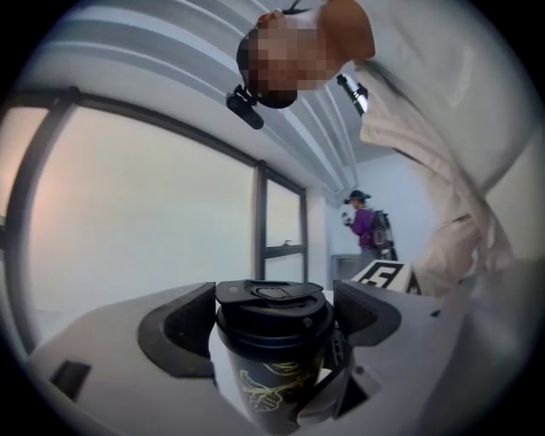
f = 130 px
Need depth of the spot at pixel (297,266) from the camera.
The camera is 184.5 centimetres from the spot at pixel (297,266).

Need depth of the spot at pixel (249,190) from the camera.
The camera is 124.1 centimetres from the spot at pixel (249,190).

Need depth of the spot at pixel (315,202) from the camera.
The camera is 204.3 centimetres from the spot at pixel (315,202).

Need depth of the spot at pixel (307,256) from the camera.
The camera is 200.9 centimetres from the spot at pixel (307,256).

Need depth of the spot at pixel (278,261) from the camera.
The camera is 148.1 centimetres from the spot at pixel (278,261).

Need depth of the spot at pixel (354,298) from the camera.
The camera is 6.9 centimetres from the spot at pixel (354,298).

